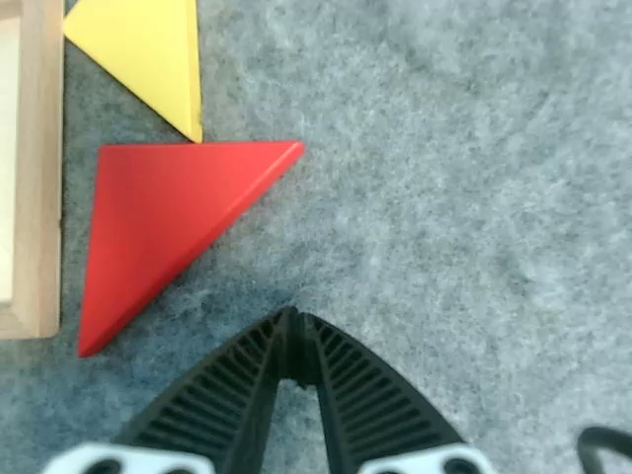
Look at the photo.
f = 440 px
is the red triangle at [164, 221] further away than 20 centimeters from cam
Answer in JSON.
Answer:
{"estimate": false}
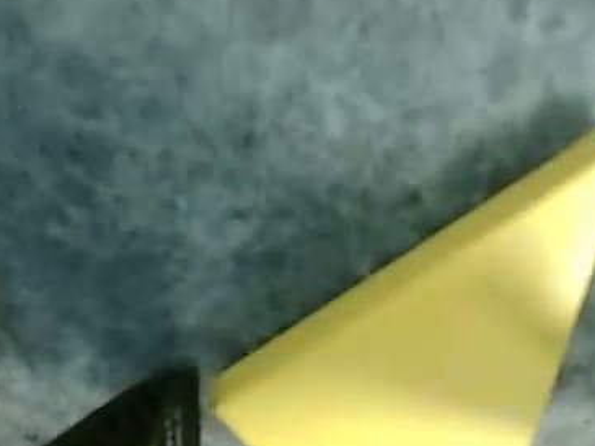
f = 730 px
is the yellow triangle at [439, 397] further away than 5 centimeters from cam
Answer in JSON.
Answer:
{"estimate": true}
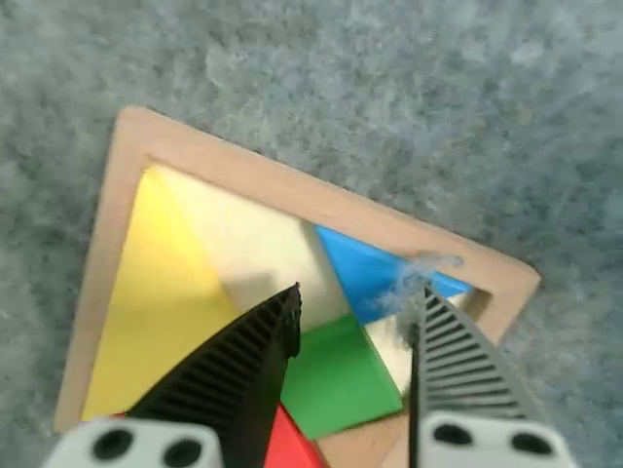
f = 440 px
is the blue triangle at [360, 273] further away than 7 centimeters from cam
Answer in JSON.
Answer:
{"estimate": true}
